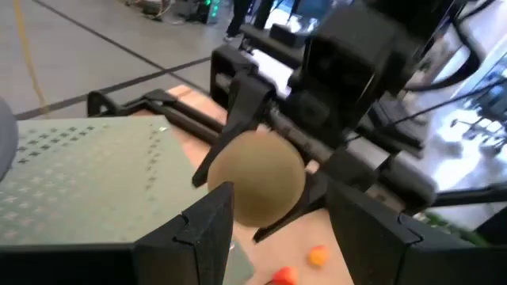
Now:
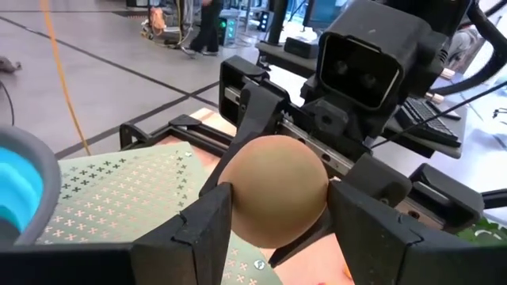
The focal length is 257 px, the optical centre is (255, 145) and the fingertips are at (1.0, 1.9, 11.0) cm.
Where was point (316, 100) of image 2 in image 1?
[301, 91]
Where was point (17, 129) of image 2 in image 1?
out of view
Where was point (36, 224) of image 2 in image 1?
out of view
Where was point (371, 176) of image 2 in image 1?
[347, 166]
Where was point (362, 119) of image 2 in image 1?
[341, 113]
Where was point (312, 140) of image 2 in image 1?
[297, 128]
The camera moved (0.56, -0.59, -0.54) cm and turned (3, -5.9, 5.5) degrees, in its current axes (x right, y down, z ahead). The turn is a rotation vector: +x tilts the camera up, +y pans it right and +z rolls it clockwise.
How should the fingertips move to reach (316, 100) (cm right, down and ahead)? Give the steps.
Match in image 1: (301, 91)
Lens distortion: small
Without the rotation = (301, 91) rotated by (-3, 5.9, -5.5) degrees = (323, 98)
Parallax in x = 323 - 316 = 7 px, too small to triangulate
Depth ≈ 17.4 cm
Right of the camera = (x - centre x) × depth / focal length = (316 - 255) × 17.4 / 257 = 4.1 cm
Down from the camera = (y - centre y) × depth / focal length = (100 - 145) × 17.4 / 257 = -3.0 cm
From the fingertips = (right, down, depth) - fingertips = (4.1, -3.0, 17.4) - (1.0, 1.9, 11.0) = (3.1, -4.9, 6.4) cm
Between the fingers? no
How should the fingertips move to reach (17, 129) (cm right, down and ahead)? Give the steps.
Match in image 1: out of view, so can't triangulate
Depth ≈ 19.1 cm
Right of the camera ≈ -17.9 cm
Down from the camera ≈ -1.2 cm
From the fingertips = (right, down, depth) - fingertips = (-17.9, -1.2, 19.1) - (1.0, 1.9, 11.0) = (-18.9, -3.1, 8.1) cm
Between the fingers? no
